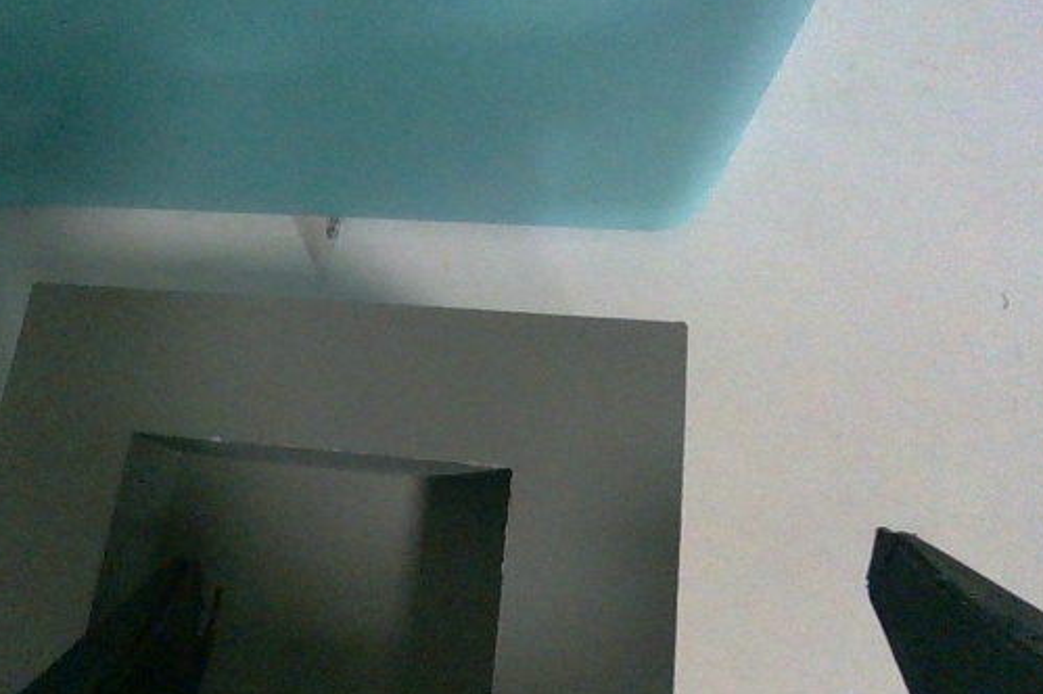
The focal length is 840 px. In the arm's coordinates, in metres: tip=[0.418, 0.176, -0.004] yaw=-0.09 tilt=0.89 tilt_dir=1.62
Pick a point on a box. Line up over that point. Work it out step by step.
Box: pixel (385, 42)
Going straight down, the gripper lands at: (500, 564)
Offset right in the image ≈ -0.016 m
Offset up in the image ≈ 0.073 m
Image right, in the arm's axes = (cos(yaw), sin(yaw)) = (cos(-0.09), sin(-0.09)) = (0.996, -0.090)
Image up, in the arm's axes = (-sin(yaw), cos(yaw)) = (0.090, 0.996)
Move = offset right × image right + offset up × image up = -0.016 × (0.996, -0.090) + 0.073 × (0.090, 0.996) = (-0.009, 0.074) m
Target = tip + move = (0.418, 0.176) + (-0.009, 0.074) = (0.409, 0.250) m
Length of the move = √((-0.009)² + 0.074²) = 0.075 m
Already lined up (within 0.02 m)? 0.075 ≥ 0.02, so no
